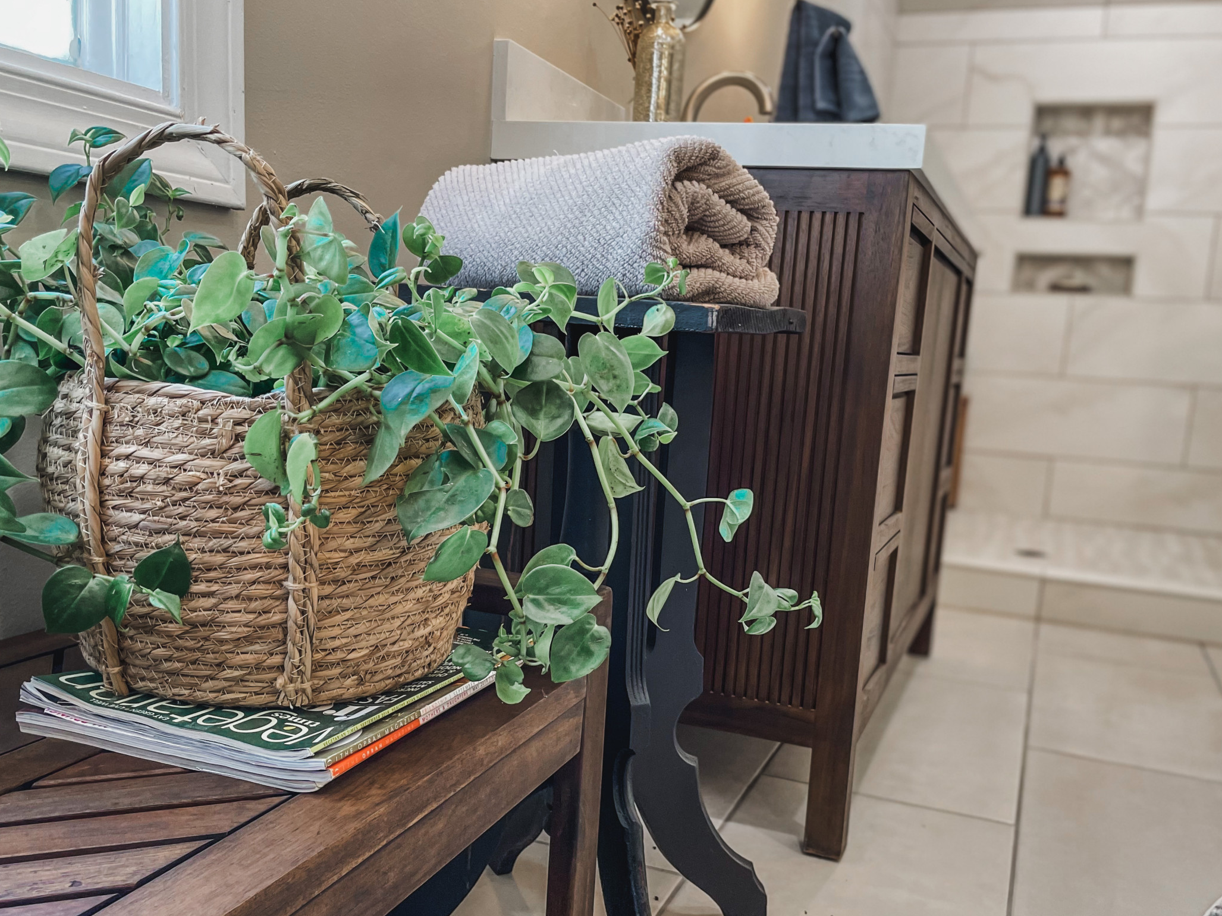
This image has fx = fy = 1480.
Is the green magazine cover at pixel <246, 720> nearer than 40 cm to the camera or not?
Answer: No
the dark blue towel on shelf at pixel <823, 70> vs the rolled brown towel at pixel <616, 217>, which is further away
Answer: dark blue towel on shelf
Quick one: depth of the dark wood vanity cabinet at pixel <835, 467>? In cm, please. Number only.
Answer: 165
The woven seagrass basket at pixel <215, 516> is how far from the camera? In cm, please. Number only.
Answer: 87
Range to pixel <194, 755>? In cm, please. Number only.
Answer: 90
